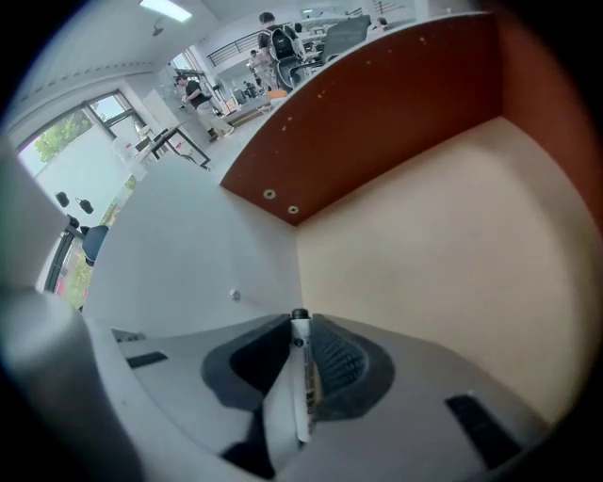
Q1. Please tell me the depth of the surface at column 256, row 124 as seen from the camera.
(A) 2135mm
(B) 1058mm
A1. A

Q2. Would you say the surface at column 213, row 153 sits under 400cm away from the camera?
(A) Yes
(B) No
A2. A

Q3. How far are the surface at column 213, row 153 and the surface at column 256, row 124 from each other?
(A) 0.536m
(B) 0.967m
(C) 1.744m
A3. B

